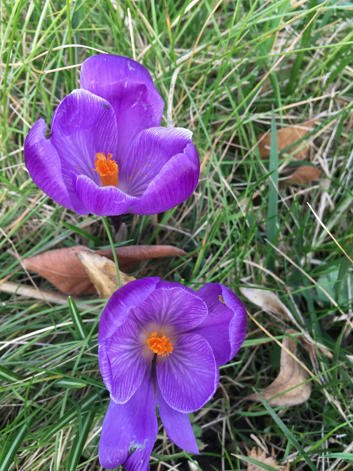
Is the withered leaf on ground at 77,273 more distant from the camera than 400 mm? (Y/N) N
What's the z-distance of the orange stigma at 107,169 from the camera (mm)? about 199 mm
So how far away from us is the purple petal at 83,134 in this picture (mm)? about 198 mm
